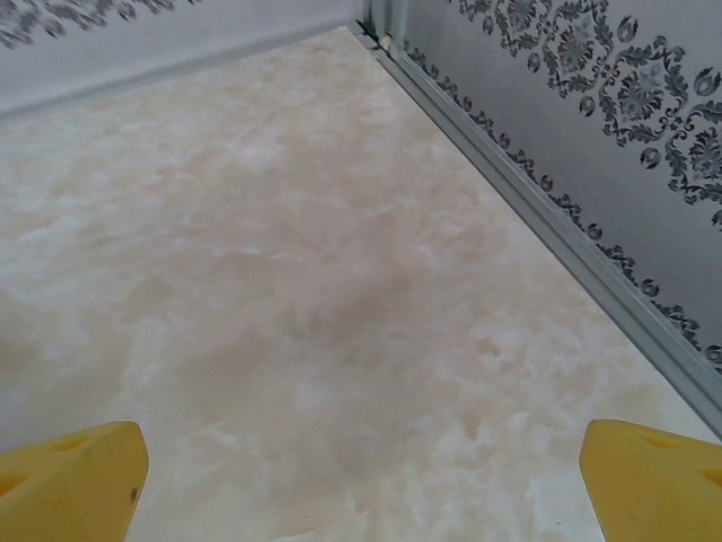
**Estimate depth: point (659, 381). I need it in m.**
Seen from the camera, point (659, 381) lies at a depth of 0.256 m.

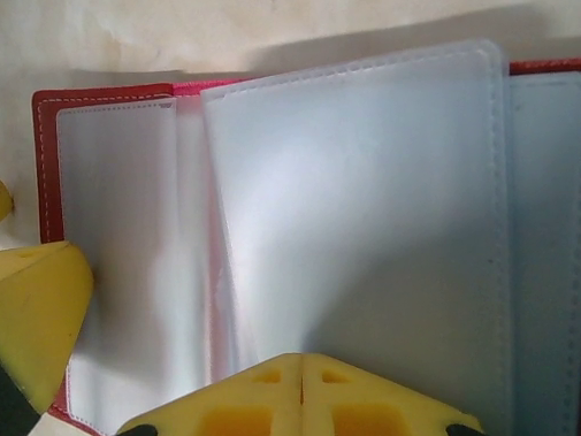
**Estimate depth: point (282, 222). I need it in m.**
Seen from the camera, point (282, 222) lies at a depth of 0.092 m.

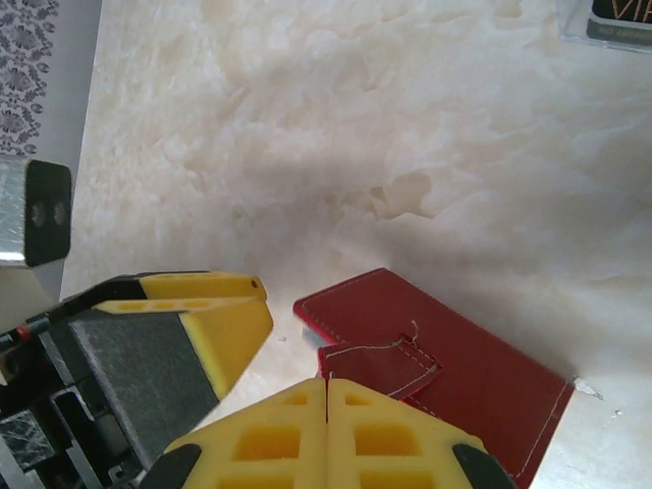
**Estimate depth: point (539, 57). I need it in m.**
Seen from the camera, point (539, 57) lies at a depth of 0.194 m.

